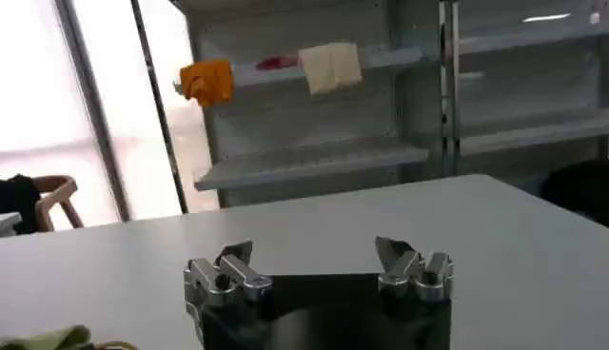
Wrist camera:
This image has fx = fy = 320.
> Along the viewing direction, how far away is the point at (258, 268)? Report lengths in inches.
16.4 in
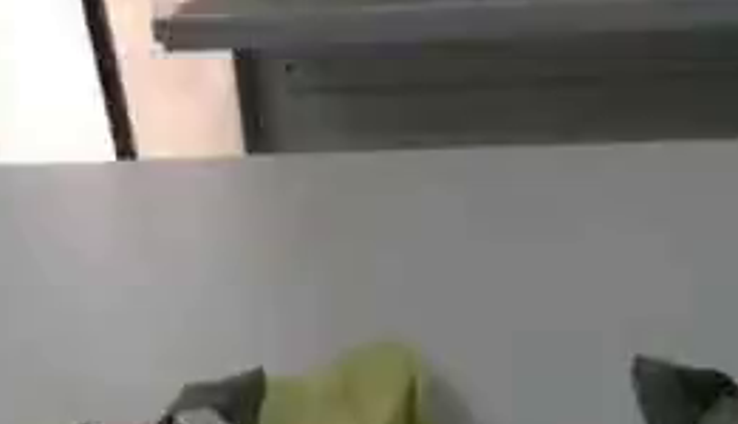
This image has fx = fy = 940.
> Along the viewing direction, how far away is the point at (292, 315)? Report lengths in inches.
14.2 in
